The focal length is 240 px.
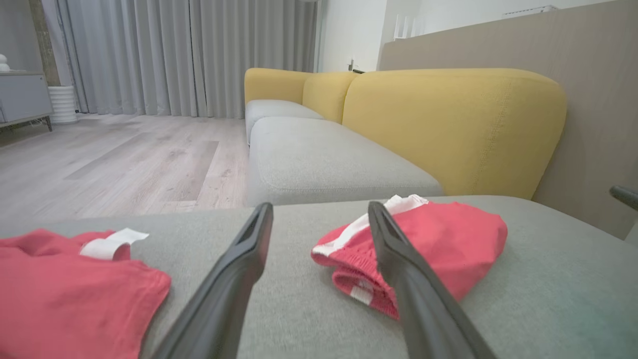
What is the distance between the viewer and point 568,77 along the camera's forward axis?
71.6cm

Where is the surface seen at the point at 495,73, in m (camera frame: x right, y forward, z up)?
(0.516, 0.701, 0.346)

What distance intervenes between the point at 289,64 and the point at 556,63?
3.122m

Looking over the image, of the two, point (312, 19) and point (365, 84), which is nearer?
point (365, 84)

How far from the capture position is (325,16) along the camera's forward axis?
2.833 meters

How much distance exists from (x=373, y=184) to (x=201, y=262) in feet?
1.618

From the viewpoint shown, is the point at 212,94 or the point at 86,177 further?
the point at 212,94

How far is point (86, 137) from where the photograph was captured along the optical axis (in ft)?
6.350

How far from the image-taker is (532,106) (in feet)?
2.122

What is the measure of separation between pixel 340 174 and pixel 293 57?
3.207 m

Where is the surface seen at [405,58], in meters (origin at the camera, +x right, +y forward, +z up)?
(0.535, 1.502, 0.827)

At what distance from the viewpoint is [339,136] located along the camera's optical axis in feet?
3.499

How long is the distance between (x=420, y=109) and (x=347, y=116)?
28.12 inches

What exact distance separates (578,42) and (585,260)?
75.6cm

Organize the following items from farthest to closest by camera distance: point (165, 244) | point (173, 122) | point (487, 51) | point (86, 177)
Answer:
1. point (173, 122)
2. point (86, 177)
3. point (487, 51)
4. point (165, 244)

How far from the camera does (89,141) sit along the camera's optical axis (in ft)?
6.063

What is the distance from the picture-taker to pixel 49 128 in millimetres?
2009

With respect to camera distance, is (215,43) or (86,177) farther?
(215,43)

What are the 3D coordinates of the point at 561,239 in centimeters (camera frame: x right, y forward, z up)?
(41.2, 40.0, -8.3)

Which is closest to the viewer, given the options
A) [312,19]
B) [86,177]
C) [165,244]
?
[165,244]

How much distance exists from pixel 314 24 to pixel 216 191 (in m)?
2.992

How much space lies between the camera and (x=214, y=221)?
1.167 ft

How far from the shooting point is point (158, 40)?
9.201 ft
